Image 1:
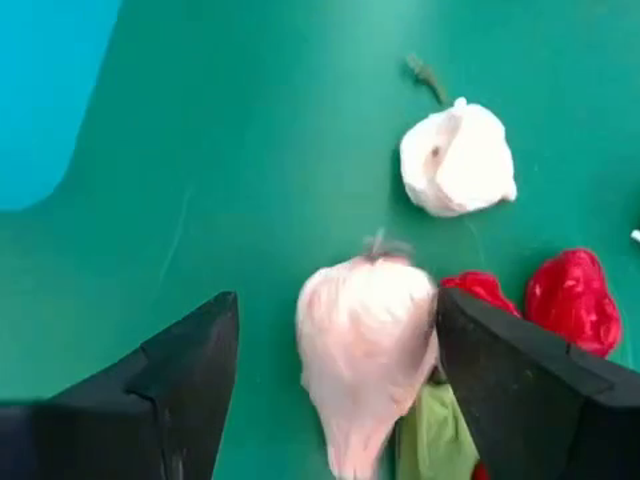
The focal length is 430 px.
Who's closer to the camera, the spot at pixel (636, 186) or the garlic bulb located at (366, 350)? The garlic bulb located at (366, 350)
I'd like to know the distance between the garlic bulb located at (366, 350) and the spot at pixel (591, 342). 75 millimetres
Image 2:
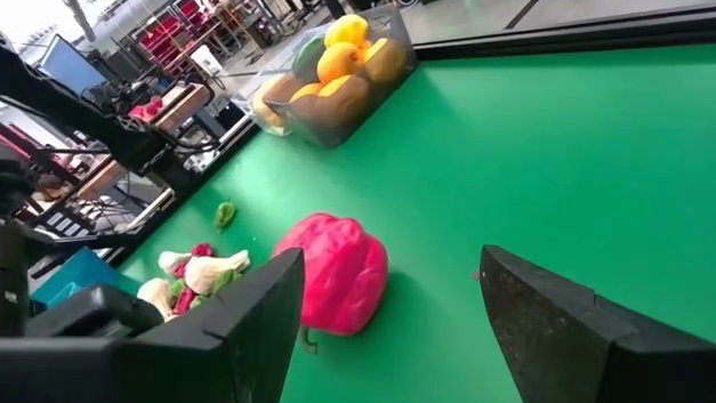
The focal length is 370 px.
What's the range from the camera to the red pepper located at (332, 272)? 237 millimetres
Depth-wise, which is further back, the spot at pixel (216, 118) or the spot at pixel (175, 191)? The spot at pixel (216, 118)
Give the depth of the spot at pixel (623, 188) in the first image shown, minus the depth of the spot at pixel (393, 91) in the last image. -351 millimetres
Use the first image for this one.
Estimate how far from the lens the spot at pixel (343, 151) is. 148 millimetres
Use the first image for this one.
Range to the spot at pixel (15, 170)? 104 millimetres
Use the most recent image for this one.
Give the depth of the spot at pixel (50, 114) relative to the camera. 481 millimetres
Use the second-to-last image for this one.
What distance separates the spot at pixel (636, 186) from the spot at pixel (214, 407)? 164 millimetres
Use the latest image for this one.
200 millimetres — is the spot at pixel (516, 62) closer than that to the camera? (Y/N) N
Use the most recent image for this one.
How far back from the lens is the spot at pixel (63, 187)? 1710 millimetres
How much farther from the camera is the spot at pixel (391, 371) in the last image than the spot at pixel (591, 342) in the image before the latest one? 102 millimetres
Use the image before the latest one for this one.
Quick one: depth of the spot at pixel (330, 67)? 152 millimetres
